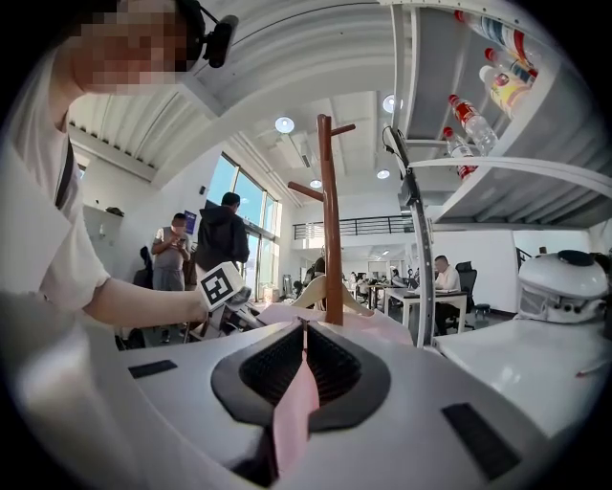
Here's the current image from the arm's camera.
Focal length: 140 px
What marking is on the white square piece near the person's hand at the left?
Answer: It has a black-and-white square marker pattern, like a simple QR code.
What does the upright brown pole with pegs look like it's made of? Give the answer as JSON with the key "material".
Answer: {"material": "wood"}
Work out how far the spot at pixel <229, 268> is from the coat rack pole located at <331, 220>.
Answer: approx. 0.7 feet
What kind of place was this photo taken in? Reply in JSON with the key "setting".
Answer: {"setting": "bright indoor office or workspace"}
